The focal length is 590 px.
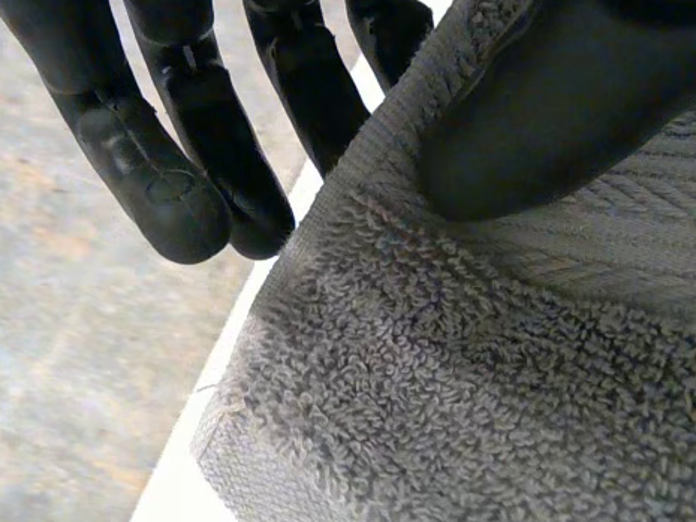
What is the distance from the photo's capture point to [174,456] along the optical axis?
48.5cm

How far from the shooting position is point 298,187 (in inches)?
20.47

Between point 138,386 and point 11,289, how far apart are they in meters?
0.129

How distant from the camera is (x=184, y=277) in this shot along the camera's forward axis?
50.9cm

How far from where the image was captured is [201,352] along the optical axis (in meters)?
0.522

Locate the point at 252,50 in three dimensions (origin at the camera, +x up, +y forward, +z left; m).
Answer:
(0.181, 0.504, 0.082)

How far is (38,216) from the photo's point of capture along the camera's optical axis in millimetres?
465

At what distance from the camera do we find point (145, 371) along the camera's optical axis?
0.509 metres

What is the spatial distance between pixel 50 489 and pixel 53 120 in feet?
1.012

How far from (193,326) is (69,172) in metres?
0.162

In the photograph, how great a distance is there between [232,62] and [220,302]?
0.208 meters

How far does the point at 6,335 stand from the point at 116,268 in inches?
3.89

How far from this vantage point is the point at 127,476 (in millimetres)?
515

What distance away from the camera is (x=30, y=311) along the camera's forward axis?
1.550 feet

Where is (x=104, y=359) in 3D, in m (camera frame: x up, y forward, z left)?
(-0.084, 0.497, 0.207)

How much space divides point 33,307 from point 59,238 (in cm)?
5.9

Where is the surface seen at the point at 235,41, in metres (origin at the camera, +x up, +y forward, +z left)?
(0.187, 0.499, 0.095)

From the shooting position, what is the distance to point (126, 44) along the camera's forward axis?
0.470 m
